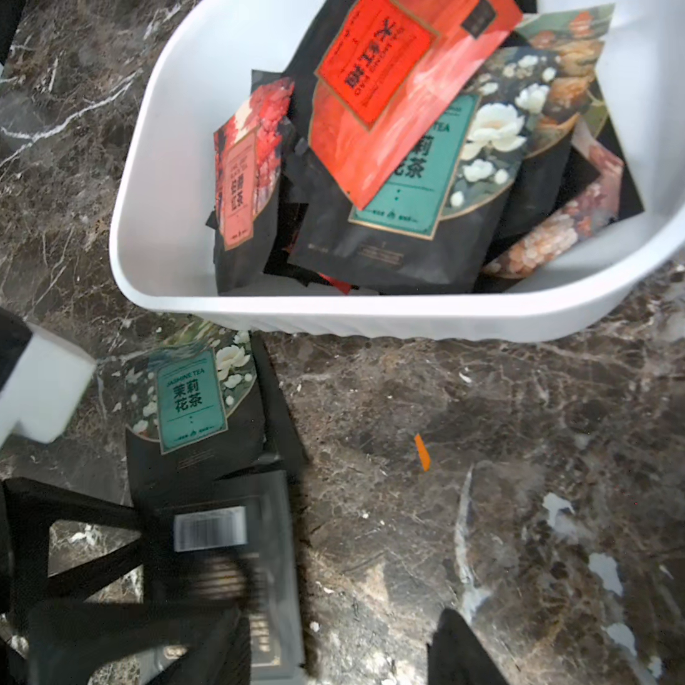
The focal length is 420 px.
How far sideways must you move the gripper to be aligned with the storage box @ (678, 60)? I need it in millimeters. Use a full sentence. The side offset from the fingertips to the storage box @ (678, 60) works out to 121 mm to the right.
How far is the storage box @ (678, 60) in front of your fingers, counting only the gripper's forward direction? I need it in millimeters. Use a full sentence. The forward distance from the fingertips along the gripper's pointing direction to the storage box @ (678, 60) is 119 mm.
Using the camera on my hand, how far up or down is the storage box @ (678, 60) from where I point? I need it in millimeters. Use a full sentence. The gripper's vertical error to the storage box @ (678, 60), expressed in its own frame, is 117 mm up.
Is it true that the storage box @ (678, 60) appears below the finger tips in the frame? No.
